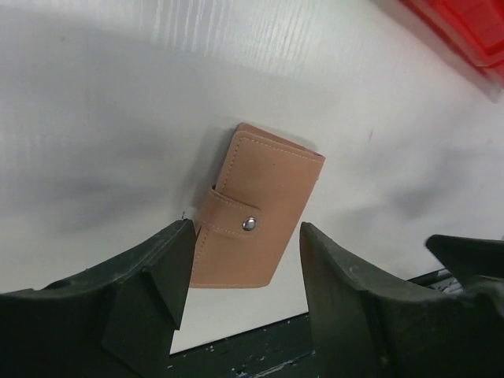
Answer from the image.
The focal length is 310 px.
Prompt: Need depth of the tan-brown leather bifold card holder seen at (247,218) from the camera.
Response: ~193 millimetres

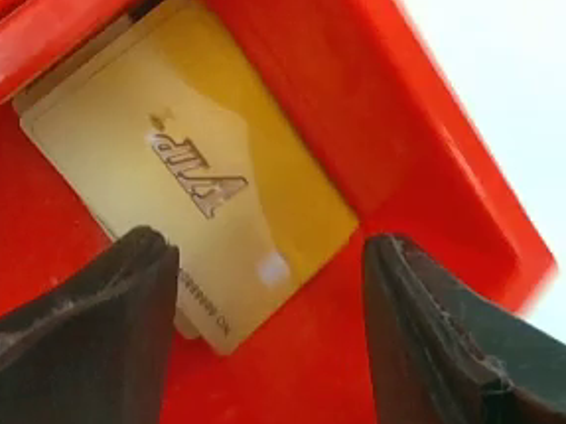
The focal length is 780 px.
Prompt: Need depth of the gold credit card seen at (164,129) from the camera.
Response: ~209 millimetres

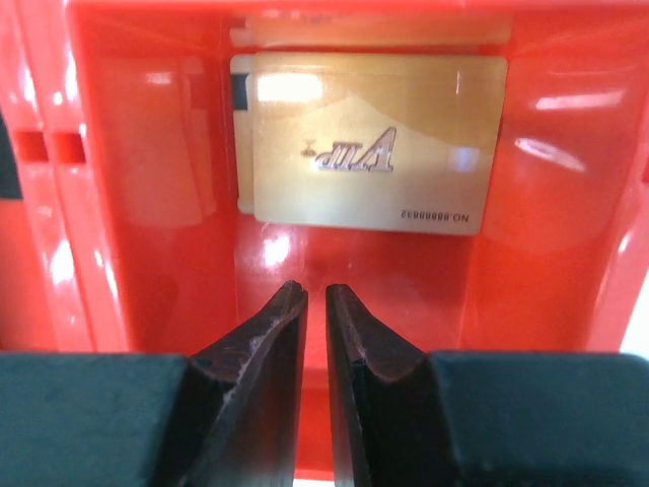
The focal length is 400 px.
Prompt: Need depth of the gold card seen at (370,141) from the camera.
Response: ~138 millimetres

